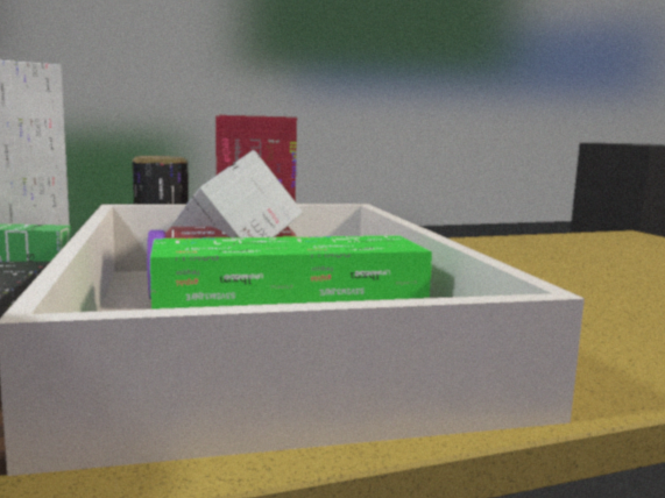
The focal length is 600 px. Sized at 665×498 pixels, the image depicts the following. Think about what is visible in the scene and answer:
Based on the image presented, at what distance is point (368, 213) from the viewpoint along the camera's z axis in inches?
26.78

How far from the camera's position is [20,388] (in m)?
0.275

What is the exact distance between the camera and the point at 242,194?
0.531 meters

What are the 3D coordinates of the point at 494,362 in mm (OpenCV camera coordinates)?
(89, 62, 335)

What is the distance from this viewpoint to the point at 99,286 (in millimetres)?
525

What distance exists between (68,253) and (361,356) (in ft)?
0.738

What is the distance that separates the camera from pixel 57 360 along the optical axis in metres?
0.277

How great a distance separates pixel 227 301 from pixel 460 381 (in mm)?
174

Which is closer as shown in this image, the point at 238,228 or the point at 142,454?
the point at 142,454

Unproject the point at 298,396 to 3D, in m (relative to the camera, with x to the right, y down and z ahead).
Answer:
(-0.017, 0.075, 0.311)

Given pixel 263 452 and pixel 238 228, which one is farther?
pixel 238 228

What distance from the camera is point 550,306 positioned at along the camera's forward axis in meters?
0.337

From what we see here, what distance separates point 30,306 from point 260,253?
170mm

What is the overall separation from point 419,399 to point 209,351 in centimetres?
11.7

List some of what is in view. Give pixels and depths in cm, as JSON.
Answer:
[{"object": "box", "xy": [241, 201], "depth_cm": 52.9}]

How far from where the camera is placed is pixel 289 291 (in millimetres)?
435

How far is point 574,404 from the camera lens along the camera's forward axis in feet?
1.249

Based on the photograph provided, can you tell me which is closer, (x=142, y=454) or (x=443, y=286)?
(x=142, y=454)
